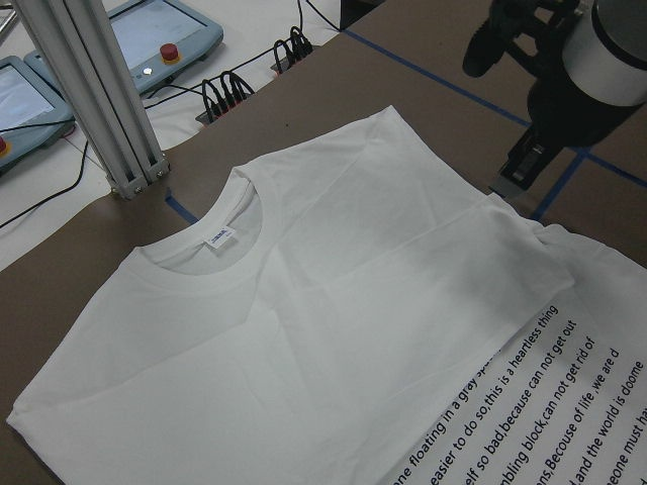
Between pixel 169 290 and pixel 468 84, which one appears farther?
pixel 468 84

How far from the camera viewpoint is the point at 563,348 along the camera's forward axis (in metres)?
0.46

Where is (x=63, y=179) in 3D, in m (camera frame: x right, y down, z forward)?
(-0.396, -0.100, 0.713)

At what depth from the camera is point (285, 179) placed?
57.5cm

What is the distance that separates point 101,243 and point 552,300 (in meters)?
0.49

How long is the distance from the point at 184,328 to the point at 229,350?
52 mm

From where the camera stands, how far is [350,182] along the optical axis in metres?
0.57

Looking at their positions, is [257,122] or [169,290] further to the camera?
[257,122]

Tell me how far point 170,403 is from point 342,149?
0.36m

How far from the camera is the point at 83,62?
42.7 centimetres

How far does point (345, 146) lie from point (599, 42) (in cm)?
33.7

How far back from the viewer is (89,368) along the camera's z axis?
0.44m

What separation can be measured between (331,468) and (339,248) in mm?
224

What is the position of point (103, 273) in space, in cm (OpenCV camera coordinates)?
(-23.6, 3.0, 50.3)

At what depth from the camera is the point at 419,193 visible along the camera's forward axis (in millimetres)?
564

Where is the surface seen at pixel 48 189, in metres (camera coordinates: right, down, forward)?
(-0.413, -0.084, 0.703)

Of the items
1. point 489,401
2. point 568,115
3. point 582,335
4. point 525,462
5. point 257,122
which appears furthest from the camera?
point 257,122

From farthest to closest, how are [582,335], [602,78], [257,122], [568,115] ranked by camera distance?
[257,122], [582,335], [568,115], [602,78]

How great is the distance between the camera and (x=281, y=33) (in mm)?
912

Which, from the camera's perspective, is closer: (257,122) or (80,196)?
(257,122)

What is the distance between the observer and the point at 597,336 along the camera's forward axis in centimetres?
46.3

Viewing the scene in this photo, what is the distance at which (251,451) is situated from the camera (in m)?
0.40

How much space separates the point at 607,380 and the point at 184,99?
73.0cm
